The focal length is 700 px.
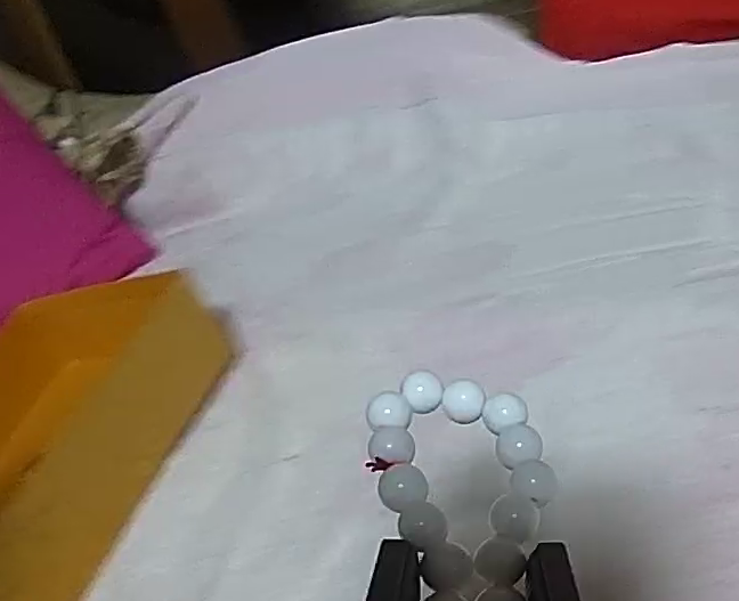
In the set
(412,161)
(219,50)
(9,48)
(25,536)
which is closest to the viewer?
(25,536)

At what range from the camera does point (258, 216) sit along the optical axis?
608 millimetres

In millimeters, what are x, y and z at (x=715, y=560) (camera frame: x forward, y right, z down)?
(187, 106, 80)

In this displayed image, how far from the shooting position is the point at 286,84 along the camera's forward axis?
2.329ft

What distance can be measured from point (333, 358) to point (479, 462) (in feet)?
0.399

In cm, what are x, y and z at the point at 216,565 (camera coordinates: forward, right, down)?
(28.0, -6.8, 11.1)

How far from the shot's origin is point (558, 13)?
28.96 inches

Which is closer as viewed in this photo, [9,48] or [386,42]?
[386,42]

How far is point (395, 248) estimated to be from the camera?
43.3 cm

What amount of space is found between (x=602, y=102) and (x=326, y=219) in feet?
0.760

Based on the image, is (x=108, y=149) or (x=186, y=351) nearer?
(x=186, y=351)

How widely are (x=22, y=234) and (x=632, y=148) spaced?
53.6cm

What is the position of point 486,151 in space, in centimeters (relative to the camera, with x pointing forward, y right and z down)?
(50.5, 8.4, -11.1)

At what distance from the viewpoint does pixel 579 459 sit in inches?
9.59

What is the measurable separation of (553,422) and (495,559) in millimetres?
151

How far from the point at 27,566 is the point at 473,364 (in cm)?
22.5

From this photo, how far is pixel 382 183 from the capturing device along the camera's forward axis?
540 millimetres

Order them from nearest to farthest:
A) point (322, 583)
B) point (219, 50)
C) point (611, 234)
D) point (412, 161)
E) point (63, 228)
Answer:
1. point (322, 583)
2. point (611, 234)
3. point (412, 161)
4. point (63, 228)
5. point (219, 50)

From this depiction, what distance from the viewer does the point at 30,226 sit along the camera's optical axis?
0.618 m

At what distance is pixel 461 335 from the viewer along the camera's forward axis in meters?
0.333

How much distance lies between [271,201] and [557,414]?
0.424 m

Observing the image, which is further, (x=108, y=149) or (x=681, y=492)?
(x=108, y=149)

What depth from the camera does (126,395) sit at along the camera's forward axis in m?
0.334
